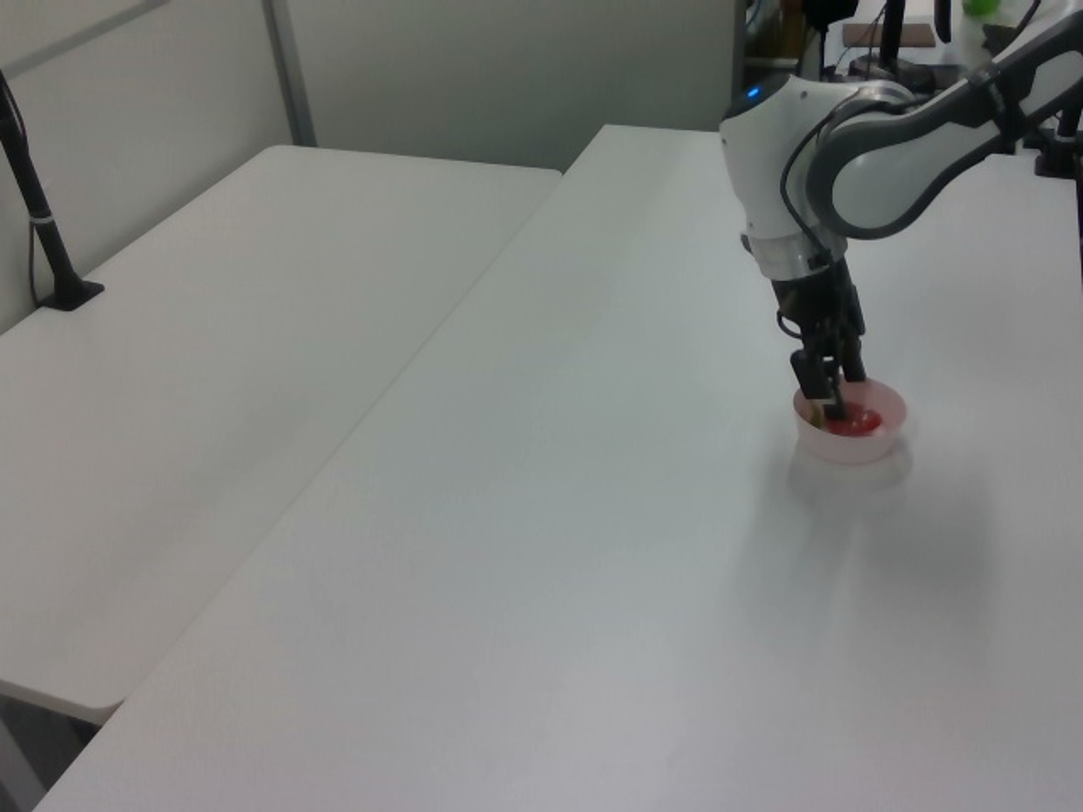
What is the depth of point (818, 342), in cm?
103.1
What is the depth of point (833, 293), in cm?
100.9
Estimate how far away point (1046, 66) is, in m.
0.784
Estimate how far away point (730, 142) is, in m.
0.947
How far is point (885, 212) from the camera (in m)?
0.848
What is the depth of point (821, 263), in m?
0.976
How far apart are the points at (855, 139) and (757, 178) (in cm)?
12.4
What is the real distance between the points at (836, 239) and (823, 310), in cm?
7.2
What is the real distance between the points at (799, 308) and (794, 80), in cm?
22.0
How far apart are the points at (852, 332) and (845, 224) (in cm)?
23.3
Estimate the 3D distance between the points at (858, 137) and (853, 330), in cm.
28.8
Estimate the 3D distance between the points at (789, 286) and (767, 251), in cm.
4.6
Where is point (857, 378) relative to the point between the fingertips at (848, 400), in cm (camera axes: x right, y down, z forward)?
1.4, -2.4, 1.6
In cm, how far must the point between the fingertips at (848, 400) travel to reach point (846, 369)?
3.7
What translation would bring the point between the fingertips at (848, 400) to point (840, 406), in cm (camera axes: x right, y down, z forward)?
-2.0, 0.7, -3.8
